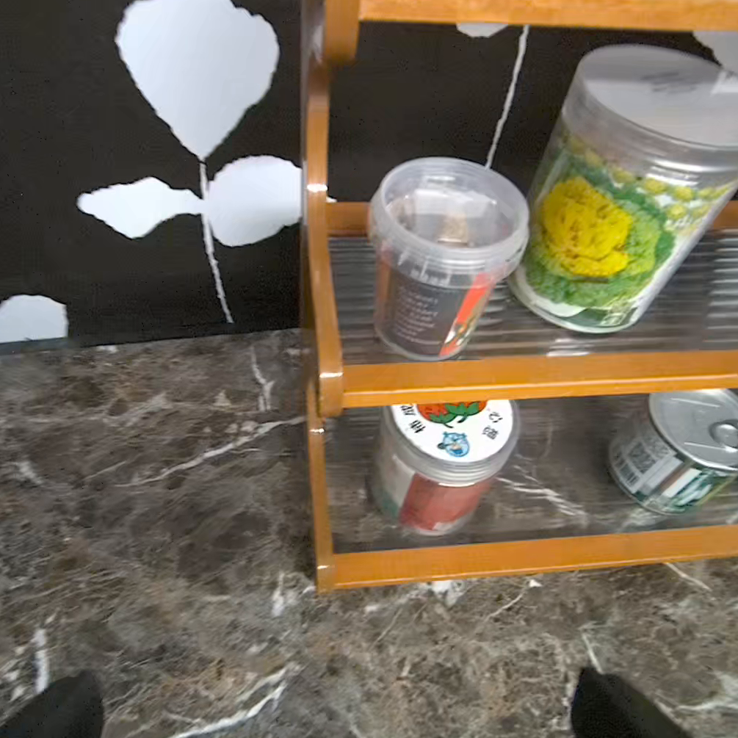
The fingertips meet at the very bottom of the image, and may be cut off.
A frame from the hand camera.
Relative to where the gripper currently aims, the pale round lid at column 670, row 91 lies 140 millimeters to the right and 109 millimeters up.
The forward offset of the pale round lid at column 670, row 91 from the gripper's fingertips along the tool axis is 180 millimeters.
